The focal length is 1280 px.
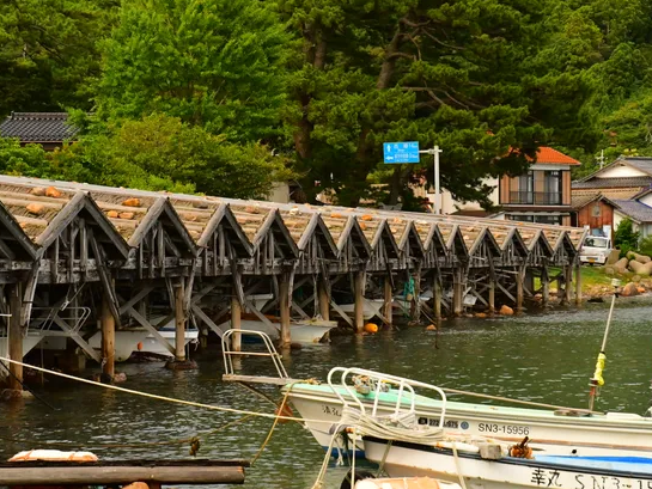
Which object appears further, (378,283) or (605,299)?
(605,299)

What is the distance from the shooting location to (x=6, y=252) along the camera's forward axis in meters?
25.9

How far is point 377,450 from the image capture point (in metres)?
18.8

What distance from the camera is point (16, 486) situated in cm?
1792

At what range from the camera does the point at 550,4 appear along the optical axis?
65254mm

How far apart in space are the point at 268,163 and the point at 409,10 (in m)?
12.6

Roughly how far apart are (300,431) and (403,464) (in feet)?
20.9

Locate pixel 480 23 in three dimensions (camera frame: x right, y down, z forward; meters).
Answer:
(7.26, -10.41, 60.40)

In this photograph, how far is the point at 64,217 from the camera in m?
27.3

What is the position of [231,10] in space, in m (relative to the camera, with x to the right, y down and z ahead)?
(-4.34, -10.77, 58.89)

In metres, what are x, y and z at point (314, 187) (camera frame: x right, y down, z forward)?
(-0.59, -2.84, 63.55)

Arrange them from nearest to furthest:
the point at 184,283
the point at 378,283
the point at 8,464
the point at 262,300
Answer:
the point at 8,464, the point at 184,283, the point at 262,300, the point at 378,283

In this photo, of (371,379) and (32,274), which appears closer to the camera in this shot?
(371,379)

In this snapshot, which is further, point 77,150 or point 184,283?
point 77,150

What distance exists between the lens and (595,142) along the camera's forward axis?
64.8 meters

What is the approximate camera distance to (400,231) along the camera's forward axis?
159 feet

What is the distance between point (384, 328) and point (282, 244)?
9.43 m

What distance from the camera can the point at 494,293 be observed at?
57.9m

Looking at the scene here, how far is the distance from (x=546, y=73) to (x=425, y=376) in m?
33.4

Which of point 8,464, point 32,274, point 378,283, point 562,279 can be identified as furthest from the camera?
point 562,279

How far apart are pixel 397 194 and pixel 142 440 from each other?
41238mm

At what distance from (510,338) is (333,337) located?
5995 millimetres

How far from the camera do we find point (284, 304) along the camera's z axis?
1526 inches
